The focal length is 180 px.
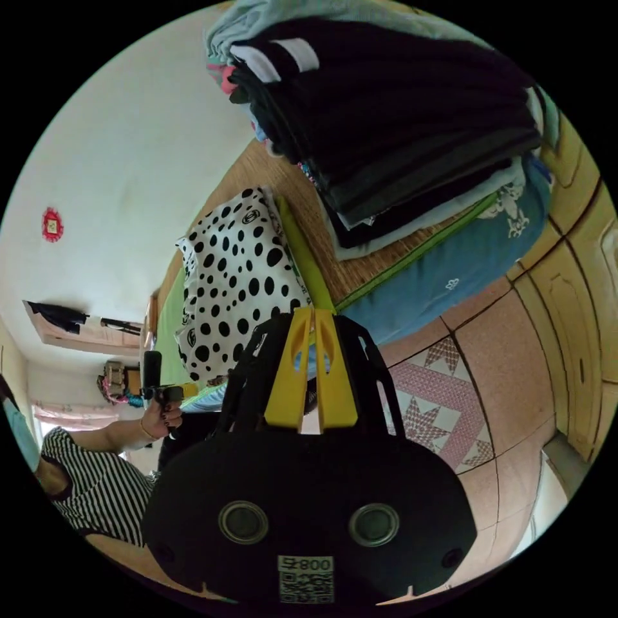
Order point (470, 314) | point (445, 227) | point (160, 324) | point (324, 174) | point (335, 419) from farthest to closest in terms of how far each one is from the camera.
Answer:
point (160, 324) > point (470, 314) > point (445, 227) > point (324, 174) > point (335, 419)

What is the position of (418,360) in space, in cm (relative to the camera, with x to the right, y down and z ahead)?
(48.6, 20.2, 70.6)

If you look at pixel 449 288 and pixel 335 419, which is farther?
pixel 449 288

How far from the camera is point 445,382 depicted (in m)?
0.620

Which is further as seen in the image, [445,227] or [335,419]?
[445,227]

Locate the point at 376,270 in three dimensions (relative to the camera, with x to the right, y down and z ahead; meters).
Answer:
(0.101, -0.068, 0.254)

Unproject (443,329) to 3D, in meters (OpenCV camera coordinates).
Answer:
(0.582, 0.059, 0.657)

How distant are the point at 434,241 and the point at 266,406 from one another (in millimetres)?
276

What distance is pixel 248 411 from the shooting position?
0.061 metres

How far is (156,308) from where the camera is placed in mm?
1250

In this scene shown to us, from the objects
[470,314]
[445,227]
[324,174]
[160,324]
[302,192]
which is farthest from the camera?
[160,324]

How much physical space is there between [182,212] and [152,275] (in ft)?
2.114

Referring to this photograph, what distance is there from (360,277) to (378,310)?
6.0cm

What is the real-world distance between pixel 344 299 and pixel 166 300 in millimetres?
1236

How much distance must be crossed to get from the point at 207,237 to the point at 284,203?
209 millimetres

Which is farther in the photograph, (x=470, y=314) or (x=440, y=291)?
(x=470, y=314)

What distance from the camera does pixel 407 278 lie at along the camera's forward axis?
0.788ft

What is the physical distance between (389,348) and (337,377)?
0.804m

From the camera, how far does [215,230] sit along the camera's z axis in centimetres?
37.5

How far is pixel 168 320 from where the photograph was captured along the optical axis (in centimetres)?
91.1

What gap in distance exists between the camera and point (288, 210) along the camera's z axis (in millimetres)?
363

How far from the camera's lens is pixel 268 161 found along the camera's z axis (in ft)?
1.578

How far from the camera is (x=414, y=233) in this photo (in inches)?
8.63
